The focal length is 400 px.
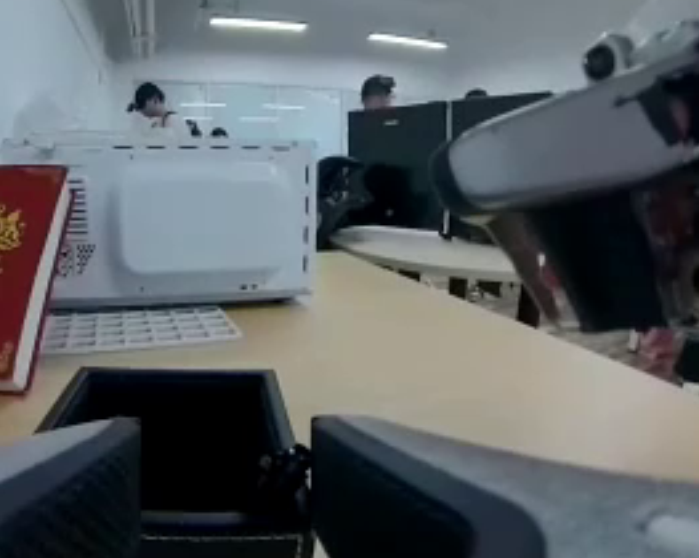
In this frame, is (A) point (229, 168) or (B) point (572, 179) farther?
(A) point (229, 168)

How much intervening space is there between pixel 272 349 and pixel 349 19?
5793 mm

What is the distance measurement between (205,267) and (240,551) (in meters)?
0.470

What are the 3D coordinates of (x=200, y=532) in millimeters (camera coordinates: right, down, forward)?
(-34, 67, 91)

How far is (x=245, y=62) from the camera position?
458.4 cm

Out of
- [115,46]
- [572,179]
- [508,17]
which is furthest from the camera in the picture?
[508,17]

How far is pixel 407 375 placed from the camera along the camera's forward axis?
1.473 feet

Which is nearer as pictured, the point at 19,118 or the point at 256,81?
the point at 19,118

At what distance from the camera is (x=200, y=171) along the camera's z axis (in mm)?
497

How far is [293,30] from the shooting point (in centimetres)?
472.7

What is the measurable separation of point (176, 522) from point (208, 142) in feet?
1.686

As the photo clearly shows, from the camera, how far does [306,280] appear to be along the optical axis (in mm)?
625

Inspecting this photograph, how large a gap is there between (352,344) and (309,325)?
3.10 inches

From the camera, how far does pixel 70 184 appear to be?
42.8 centimetres

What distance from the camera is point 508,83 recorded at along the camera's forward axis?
564.3 cm

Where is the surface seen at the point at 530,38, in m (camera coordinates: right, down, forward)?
(2.797, -3.316, 5.266)

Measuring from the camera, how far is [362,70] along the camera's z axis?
5325 mm

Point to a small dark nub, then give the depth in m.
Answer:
(288, 474), 0.115 m
